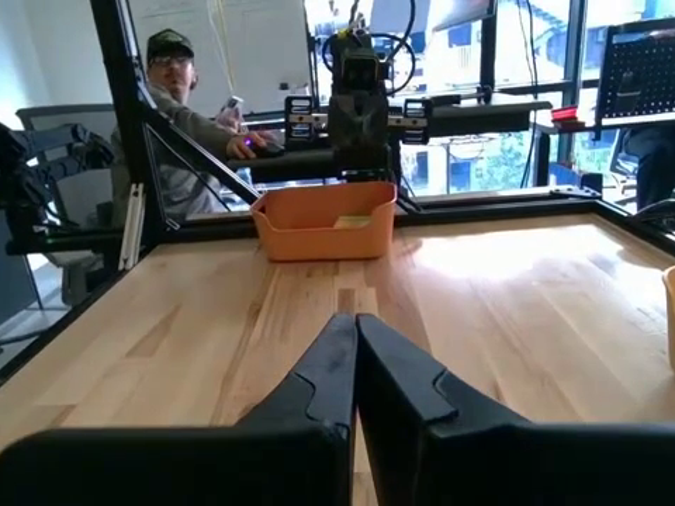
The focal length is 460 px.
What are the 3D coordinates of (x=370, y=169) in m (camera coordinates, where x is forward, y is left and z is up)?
(0.744, -0.052, 0.135)

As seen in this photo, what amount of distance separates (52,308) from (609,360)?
2.92 meters

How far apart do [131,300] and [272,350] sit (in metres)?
0.24

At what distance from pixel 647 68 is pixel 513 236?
6.310 ft

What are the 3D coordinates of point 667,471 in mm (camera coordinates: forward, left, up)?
(37, -26, -17)

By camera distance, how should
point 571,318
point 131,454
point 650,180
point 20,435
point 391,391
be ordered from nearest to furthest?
1. point 131,454
2. point 391,391
3. point 20,435
4. point 571,318
5. point 650,180

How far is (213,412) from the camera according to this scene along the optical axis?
0.36m

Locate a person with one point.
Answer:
(173,85)

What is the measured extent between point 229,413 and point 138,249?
437mm

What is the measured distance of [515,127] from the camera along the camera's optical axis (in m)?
1.09

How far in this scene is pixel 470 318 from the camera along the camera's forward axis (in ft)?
1.55

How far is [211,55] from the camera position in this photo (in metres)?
3.00

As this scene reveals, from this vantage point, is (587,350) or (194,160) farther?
(194,160)

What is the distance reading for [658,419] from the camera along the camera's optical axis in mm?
326

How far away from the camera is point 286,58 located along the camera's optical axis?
3.04 metres

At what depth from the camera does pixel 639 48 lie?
2.03 m

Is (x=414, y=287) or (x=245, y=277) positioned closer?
(x=414, y=287)

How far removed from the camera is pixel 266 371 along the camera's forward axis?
16.16 inches
